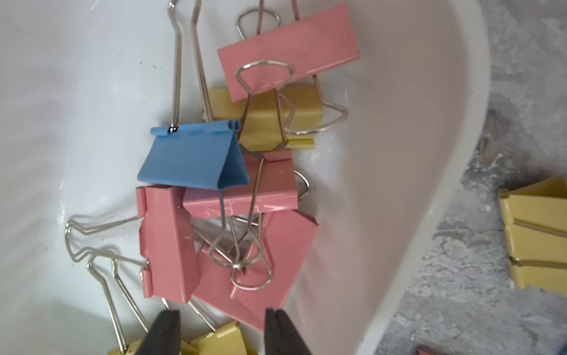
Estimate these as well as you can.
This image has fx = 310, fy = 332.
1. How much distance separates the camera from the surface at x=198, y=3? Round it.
Looks like 0.13 meters.
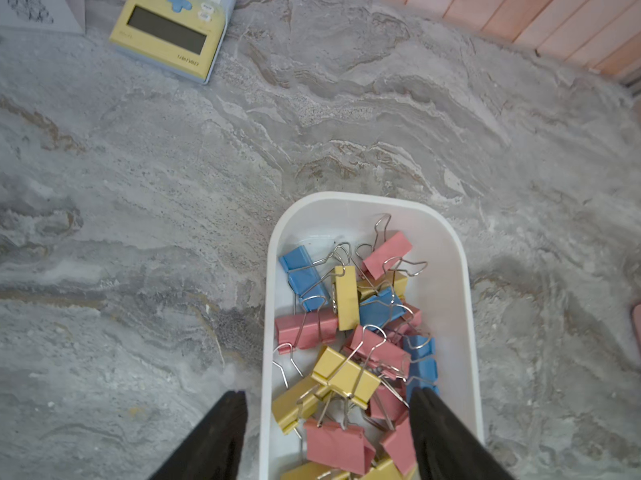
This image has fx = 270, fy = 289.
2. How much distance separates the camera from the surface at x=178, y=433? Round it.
Looks like 0.20 meters.
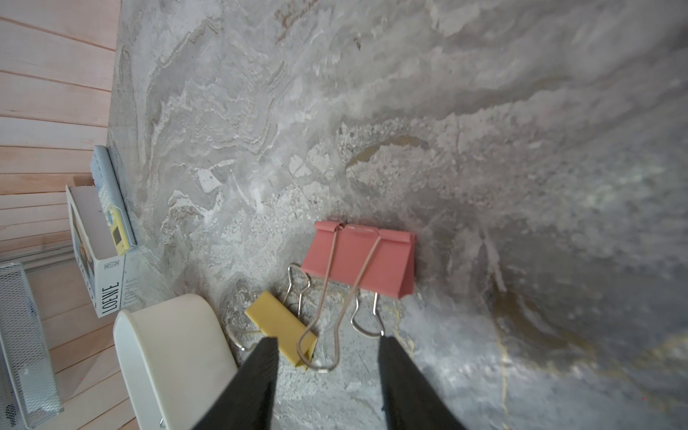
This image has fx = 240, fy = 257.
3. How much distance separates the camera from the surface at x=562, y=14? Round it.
Looks like 0.07 meters.
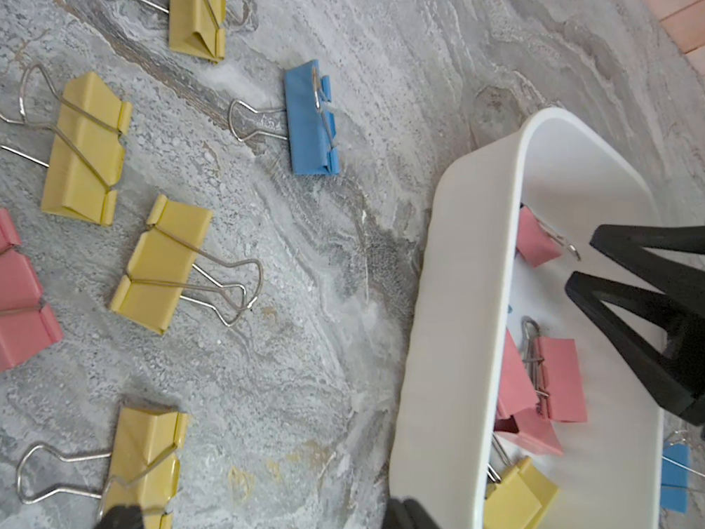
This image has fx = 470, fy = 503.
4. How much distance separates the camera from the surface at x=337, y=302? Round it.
Looks like 0.25 meters.
